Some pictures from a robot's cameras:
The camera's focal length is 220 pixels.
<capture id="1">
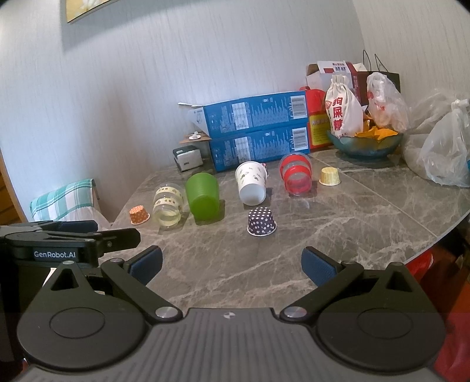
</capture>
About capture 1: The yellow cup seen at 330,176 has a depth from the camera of 42.3 cm.
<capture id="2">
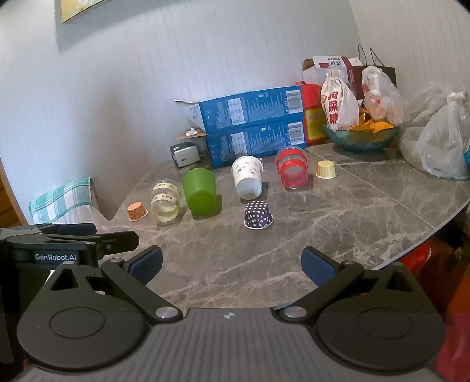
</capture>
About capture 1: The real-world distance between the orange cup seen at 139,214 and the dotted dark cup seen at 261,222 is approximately 27.5 cm.
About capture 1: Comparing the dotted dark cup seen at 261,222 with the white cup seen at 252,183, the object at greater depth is the white cup.
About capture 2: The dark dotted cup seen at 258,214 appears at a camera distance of 33.0 cm.
